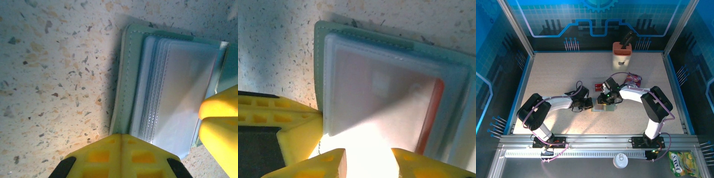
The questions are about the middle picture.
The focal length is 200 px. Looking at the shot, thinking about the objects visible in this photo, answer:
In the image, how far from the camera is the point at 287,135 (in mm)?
105

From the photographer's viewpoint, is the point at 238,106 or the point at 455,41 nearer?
the point at 455,41

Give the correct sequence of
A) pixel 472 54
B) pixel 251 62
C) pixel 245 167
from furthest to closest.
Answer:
pixel 251 62
pixel 245 167
pixel 472 54

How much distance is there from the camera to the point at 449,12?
2.94 inches

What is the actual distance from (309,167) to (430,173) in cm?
4.4

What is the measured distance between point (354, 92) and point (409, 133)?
0.114 ft

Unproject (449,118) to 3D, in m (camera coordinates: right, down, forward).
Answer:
(0.040, 0.013, 0.083)

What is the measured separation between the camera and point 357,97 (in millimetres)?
104

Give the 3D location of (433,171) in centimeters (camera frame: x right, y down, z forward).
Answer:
(2.8, 3.0, 6.9)

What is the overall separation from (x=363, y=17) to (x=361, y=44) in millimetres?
17

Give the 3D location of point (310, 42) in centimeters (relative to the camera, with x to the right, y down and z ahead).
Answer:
(-3.0, -3.1, 12.9)

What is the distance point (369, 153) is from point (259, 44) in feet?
0.434

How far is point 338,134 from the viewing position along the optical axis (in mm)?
126

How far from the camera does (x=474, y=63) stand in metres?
0.074

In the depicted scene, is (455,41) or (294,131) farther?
(294,131)

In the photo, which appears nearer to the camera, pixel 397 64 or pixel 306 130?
pixel 397 64

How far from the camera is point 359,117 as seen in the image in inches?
4.26

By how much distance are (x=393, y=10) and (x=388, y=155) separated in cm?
7.6

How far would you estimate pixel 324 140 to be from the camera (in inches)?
5.47

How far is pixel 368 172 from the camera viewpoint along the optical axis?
0.124 metres

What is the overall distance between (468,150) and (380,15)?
75 millimetres

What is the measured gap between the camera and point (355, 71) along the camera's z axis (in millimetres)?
98

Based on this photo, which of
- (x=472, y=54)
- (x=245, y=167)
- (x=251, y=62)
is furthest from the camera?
(x=251, y=62)
